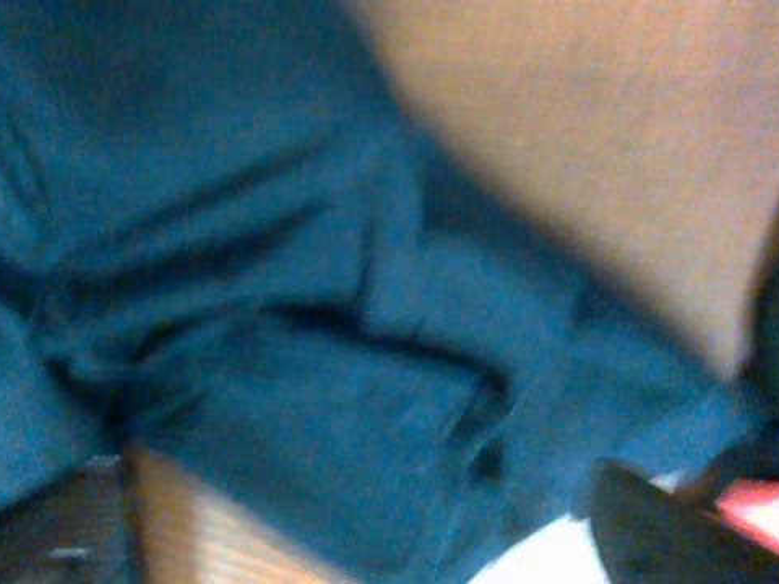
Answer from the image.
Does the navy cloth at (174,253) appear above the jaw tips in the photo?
Yes
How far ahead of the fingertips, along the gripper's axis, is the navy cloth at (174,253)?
Roughly 6.9 in
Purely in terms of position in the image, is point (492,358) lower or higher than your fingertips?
Higher
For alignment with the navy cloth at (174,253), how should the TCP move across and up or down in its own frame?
Left: 3.5 in; down: 0.8 in
